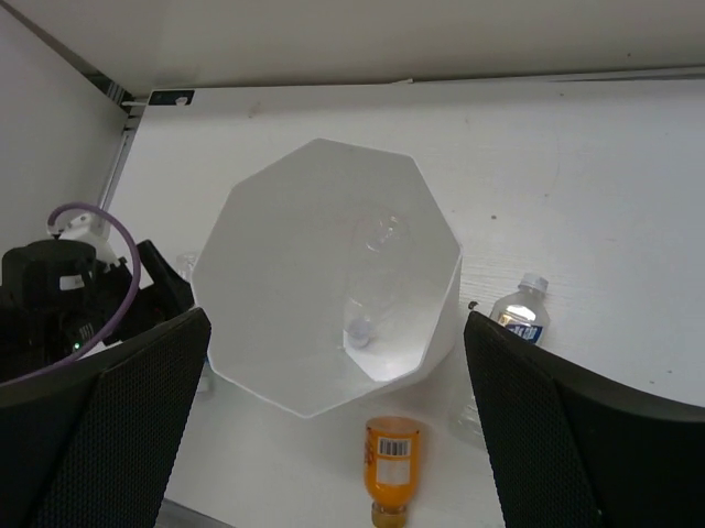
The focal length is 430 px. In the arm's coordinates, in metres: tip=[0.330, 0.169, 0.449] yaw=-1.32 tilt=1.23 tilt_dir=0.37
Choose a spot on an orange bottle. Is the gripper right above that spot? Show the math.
Orange bottle: pixel (392, 446)
Where the gripper would land: (418, 365)
Error right in the image ≈ -0.071 m
Error up in the image ≈ -0.064 m
Image right, in the arm's axes = (cos(yaw), sin(yaw)) = (cos(-1.32), sin(-1.32)) = (0.248, -0.969)
Image up, in the arm's axes = (-sin(yaw), cos(yaw)) = (0.969, 0.248)
Move = error right · image right + error up · image up = -0.071 · (0.248, -0.969) + (-0.064) · (0.969, 0.248) = (-0.080, 0.053) m
Target = tip + move = (0.330, 0.169) + (-0.080, 0.053) = (0.250, 0.222) m
Length of the move = √((-0.080)² + 0.053²) = 0.096 m
Lined up (within 0.02 m)? 0.096 ≥ 0.02, so no
